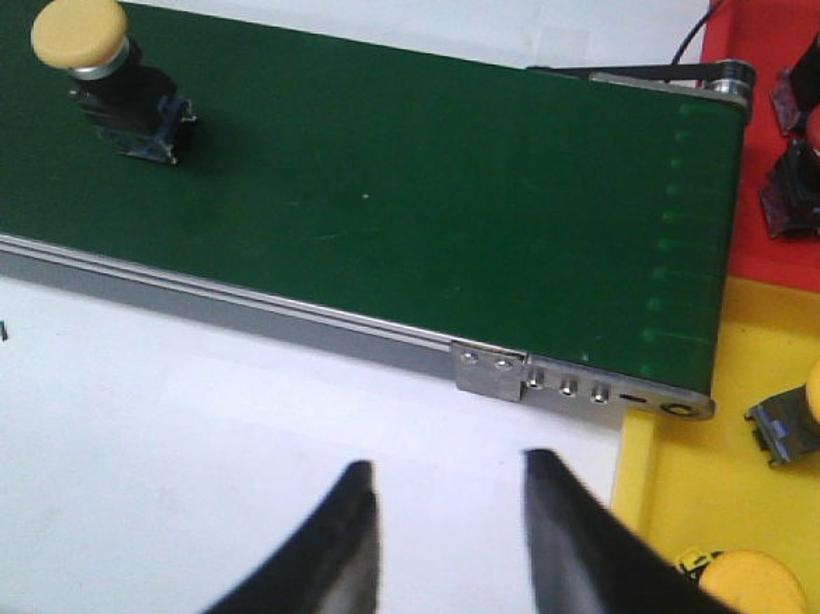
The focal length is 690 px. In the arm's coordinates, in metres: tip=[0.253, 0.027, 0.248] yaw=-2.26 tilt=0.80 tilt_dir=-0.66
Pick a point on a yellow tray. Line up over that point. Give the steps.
Yellow tray: at (695, 482)
Spot straight below the gripper: (479, 597)
Error right in the picture ≈ 0.106 m
Error up in the picture ≈ 0.050 m
Picture right, in the arm's axes = (cos(yaw), sin(yaw)) = (cos(-2.26), sin(-2.26)) = (-0.636, -0.772)
Picture up, in the arm's axes = (-sin(yaw), cos(yaw)) = (0.772, -0.636)
Move = error right * picture right + error up * picture up = 0.106 * (-0.636, -0.772) + 0.050 * (0.772, -0.636) = (-0.029, -0.114) m
Target = tip + move = (0.253, 0.027) + (-0.029, -0.114) = (0.224, -0.087) m
Length of the move = sqrt((-0.029)^2 + (-0.114)^2) = 0.118 m
Lined up already (within 0.02 m)? 0.118 >= 0.02, so no
